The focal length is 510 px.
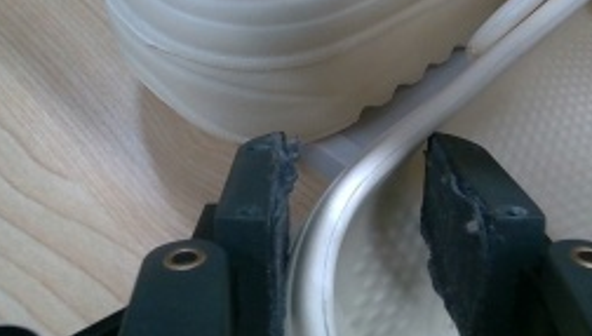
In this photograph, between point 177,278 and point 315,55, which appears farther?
point 315,55

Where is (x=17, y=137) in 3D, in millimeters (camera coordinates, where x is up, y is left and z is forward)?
(10, 88, 165)

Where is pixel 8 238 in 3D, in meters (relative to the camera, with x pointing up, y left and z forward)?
(-0.020, 0.081, 0.148)

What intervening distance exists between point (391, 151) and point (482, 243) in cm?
2.9

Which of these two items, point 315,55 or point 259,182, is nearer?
point 259,182

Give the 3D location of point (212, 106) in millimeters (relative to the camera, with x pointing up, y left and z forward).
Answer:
(16, 22, 135)

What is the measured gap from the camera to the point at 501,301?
7.4 cm

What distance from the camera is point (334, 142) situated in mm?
158

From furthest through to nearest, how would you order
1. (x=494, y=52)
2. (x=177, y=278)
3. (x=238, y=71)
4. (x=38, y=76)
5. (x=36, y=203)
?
(x=38, y=76)
(x=36, y=203)
(x=238, y=71)
(x=494, y=52)
(x=177, y=278)

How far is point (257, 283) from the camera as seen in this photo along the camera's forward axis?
0.074m

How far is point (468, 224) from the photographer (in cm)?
7.8

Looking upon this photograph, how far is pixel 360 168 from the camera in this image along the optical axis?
0.096 m

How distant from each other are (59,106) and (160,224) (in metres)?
0.057

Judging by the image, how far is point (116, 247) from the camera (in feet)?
0.489

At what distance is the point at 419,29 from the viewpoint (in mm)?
141

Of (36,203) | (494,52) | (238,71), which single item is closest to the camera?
(494,52)

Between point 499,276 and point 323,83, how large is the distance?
0.245ft

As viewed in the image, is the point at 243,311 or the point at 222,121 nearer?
the point at 243,311

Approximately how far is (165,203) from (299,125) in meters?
0.049

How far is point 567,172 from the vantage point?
151 millimetres

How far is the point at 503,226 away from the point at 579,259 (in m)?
0.010

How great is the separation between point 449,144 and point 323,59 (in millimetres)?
46

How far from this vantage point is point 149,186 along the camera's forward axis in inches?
6.29
